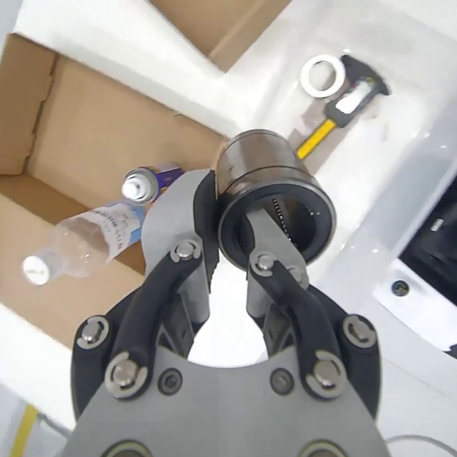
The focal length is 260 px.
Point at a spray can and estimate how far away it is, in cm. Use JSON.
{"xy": [147, 182], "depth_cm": 29.3}
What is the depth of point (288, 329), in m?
0.077
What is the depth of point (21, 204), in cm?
37.2
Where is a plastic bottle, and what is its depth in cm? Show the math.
Location: (86, 241)
Endpoints: (74, 216), (94, 271)
Size in pixels = sqrt((94 - 74)**2 + (271 - 216)**2) = 59 px
Actual size ~ 6.5 cm
Depth = focal length * actual size / size in pixels = 260 * 6.5 / 59 = 28.6 cm
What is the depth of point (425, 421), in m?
1.158
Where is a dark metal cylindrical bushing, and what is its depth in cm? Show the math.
Location: (260, 170)
Endpoints: (218, 202), (323, 191)
Size in pixels = sqrt((323 - 218)**2 + (202 - 191)**2) = 106 px
Actual size ~ 4.8 cm
Depth = focal length * actual size / size in pixels = 260 * 4.8 / 106 = 11.8 cm
